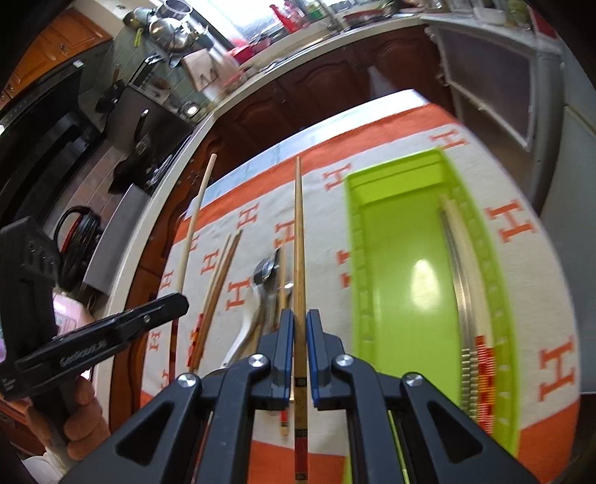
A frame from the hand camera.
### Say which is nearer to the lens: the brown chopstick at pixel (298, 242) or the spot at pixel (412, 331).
The brown chopstick at pixel (298, 242).

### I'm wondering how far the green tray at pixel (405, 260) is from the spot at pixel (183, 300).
0.202 m.

